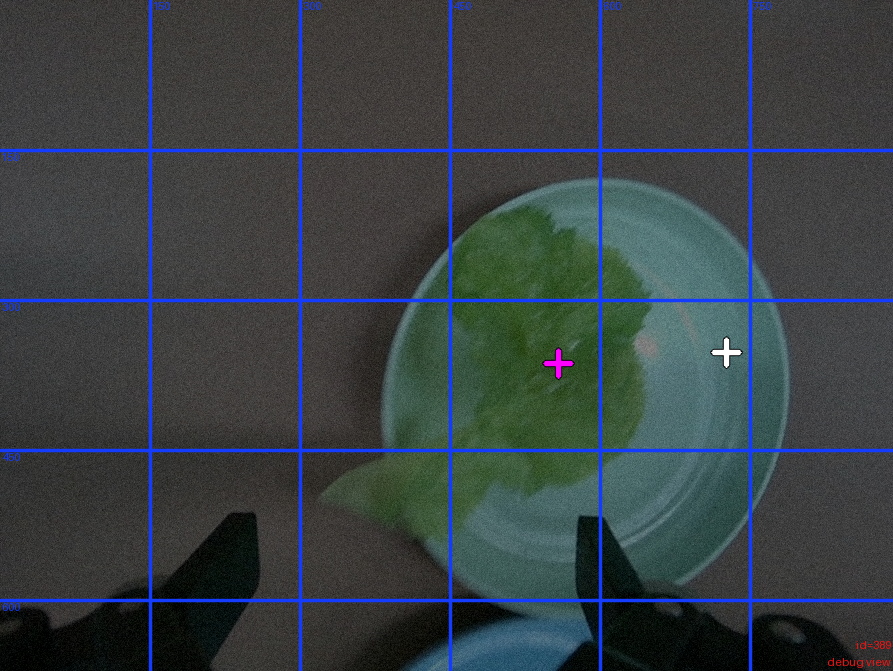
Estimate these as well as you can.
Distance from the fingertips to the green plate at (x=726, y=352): nineteen centimetres.
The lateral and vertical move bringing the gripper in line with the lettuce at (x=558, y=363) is six centimetres right and five centimetres up.
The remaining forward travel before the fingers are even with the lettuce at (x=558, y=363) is eight centimetres.
